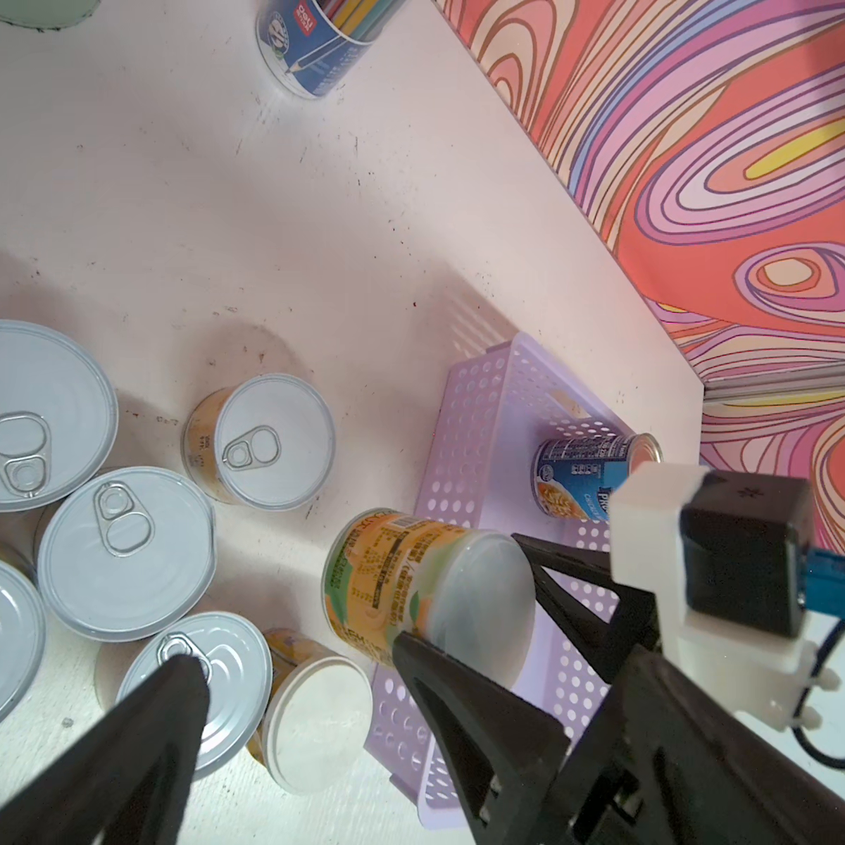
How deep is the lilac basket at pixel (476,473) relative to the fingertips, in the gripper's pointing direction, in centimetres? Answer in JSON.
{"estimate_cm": 25.0}
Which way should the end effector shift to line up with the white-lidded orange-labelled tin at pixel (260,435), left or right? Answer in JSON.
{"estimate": "left"}
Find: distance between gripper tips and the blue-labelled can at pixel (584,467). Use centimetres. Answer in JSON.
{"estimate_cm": 42.3}
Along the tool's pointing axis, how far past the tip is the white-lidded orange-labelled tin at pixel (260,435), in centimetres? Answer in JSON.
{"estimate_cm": 17.1}
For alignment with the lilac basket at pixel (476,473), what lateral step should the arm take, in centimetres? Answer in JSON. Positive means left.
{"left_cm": -5.0}
